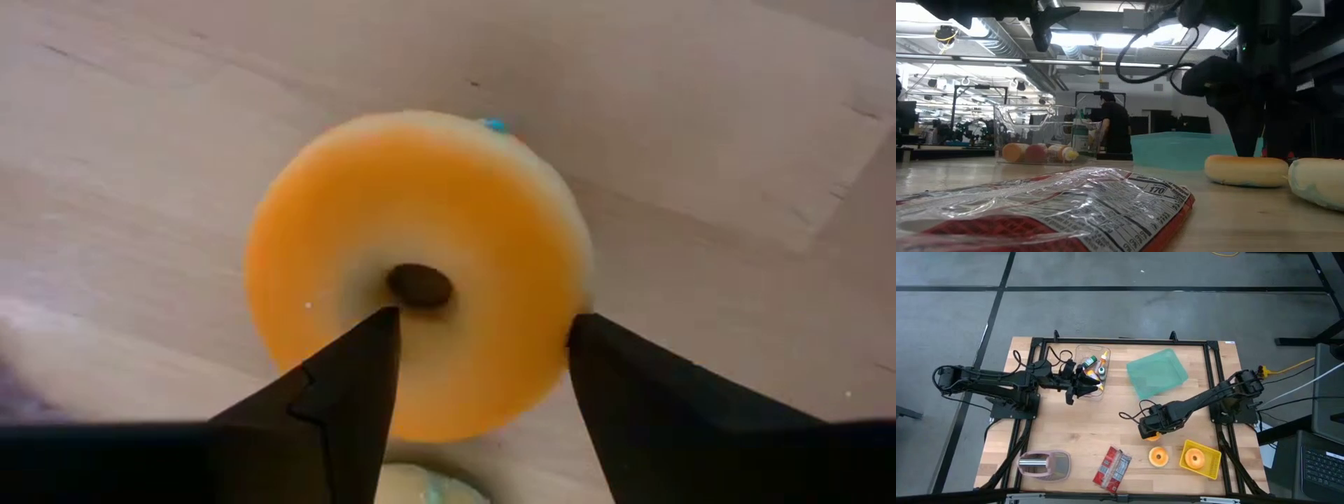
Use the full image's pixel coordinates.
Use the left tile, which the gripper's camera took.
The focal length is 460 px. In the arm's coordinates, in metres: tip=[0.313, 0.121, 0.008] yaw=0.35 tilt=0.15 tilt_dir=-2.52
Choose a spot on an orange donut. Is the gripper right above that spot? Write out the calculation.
Orange donut: at (422, 266)
Spot straight below the gripper: (490, 325)
Gap right in the picture ≈ -0.017 m
Gap up in the picture ≈ 0.015 m
Picture right, in the arm's axes = (cos(yaw), sin(yaw)) = (cos(0.35), sin(0.35)) = (0.939, 0.343)
Picture up, in the arm's axes = (-sin(yaw), cos(yaw)) = (-0.343, 0.939)
Move = gap right · picture right + gap up · picture up = -0.017 · (0.939, 0.343) + 0.015 · (-0.343, 0.939) = (-0.021, 0.008) m
Target = tip + move = (0.313, 0.121) + (-0.021, 0.008) = (0.292, 0.129) m
Distance to move = √((-0.021)² + 0.008²) = 0.022 m
Lined up (within 0.02 m)? 0.022 ≥ 0.02, so no
